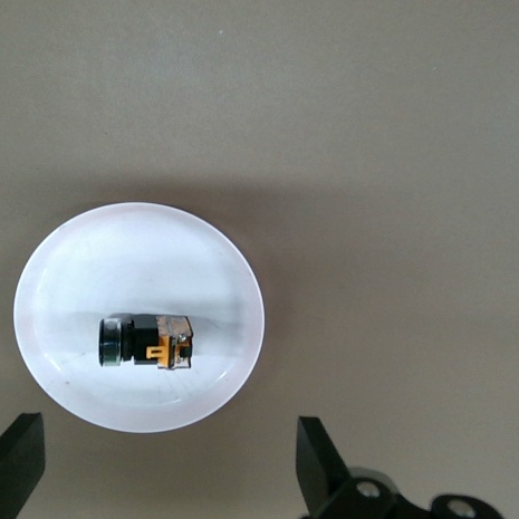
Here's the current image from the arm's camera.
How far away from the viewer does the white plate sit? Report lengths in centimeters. 32.5
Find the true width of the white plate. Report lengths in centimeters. 18.5
